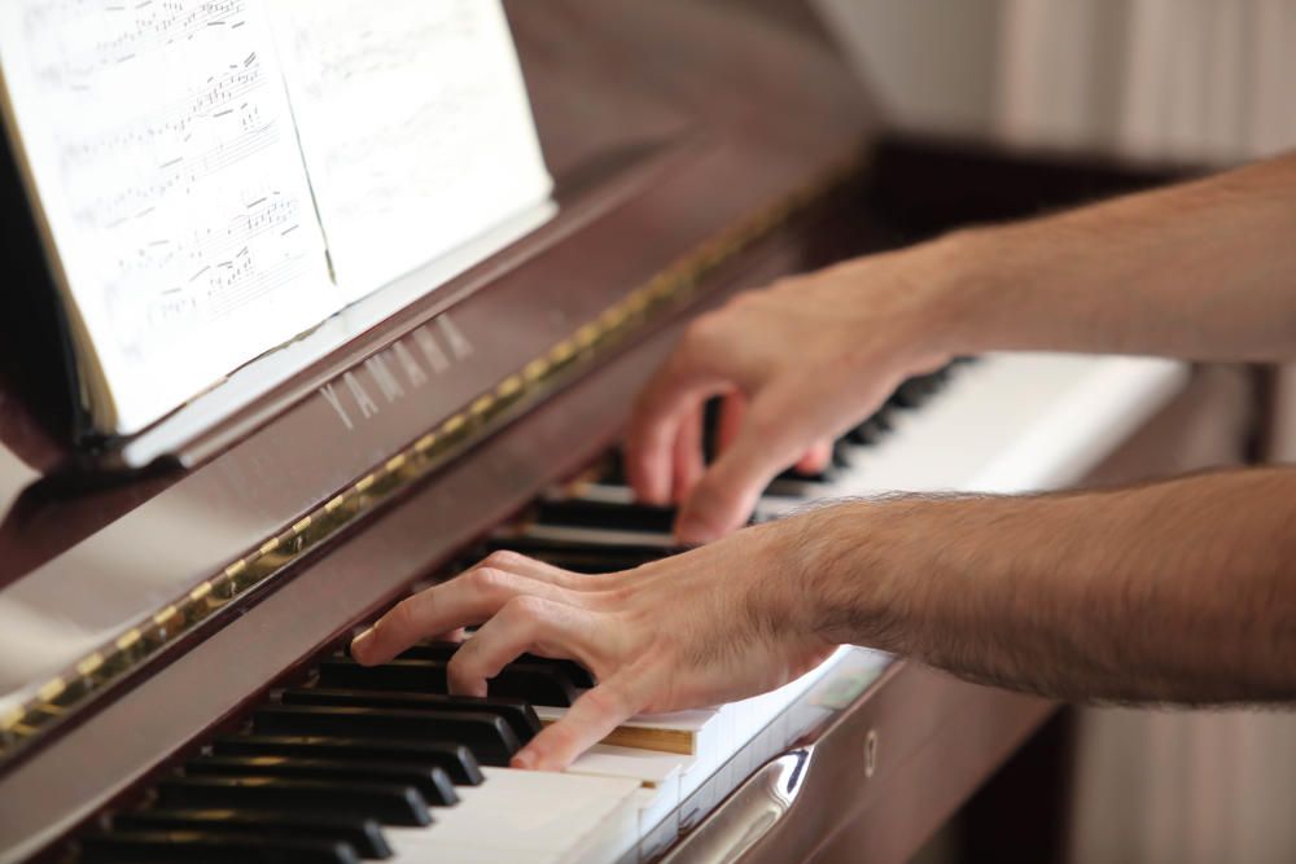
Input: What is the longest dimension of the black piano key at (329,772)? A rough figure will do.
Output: 9 centimetres
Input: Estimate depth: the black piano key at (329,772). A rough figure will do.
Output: 84 centimetres
